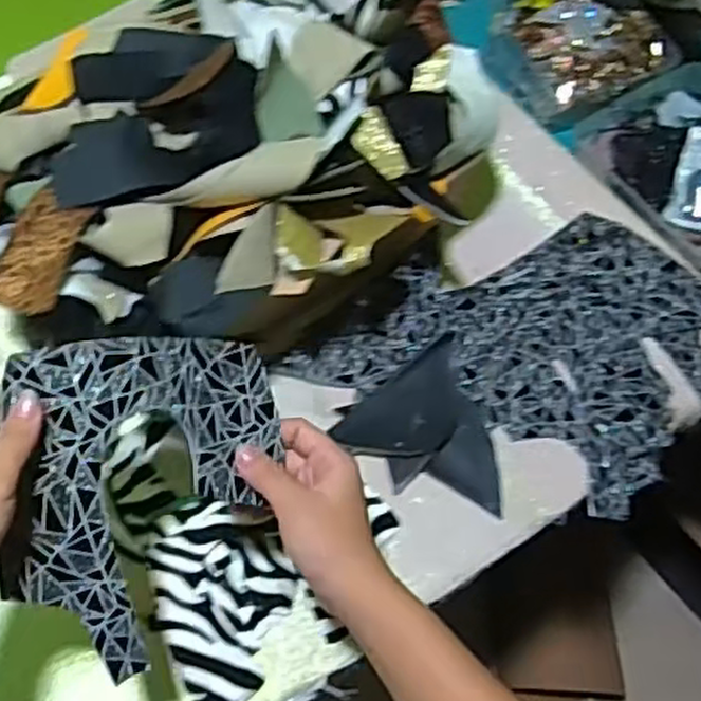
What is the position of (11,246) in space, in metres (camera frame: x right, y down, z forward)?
(-0.215, -0.065, 0.500)

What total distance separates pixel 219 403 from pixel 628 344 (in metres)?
0.376

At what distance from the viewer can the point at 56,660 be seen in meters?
0.536

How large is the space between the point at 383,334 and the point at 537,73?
424mm

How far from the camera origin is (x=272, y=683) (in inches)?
21.79

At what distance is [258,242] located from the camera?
53.8cm

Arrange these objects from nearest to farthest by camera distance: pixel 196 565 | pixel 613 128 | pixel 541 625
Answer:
1. pixel 196 565
2. pixel 613 128
3. pixel 541 625

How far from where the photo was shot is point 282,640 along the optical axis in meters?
0.566

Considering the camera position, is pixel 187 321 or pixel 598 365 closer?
pixel 187 321

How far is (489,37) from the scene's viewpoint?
995 millimetres

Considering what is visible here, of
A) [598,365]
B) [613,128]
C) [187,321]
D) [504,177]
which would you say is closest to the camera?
[187,321]

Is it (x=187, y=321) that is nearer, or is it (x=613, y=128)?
(x=187, y=321)

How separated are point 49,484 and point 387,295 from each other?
34.5 centimetres

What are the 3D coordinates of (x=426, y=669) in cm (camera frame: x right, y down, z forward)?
(3.6, 16.4, 42.8)

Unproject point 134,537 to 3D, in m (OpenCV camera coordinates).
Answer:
(-0.156, 0.134, 0.569)

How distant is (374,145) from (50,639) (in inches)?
15.80

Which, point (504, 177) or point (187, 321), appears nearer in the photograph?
point (187, 321)

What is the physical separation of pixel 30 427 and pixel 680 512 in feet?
3.435

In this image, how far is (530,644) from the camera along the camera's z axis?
131.5cm

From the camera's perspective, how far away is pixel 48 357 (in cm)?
41.2

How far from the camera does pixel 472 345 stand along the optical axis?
687 mm

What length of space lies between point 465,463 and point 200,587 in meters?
0.219

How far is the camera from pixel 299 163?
0.534 metres
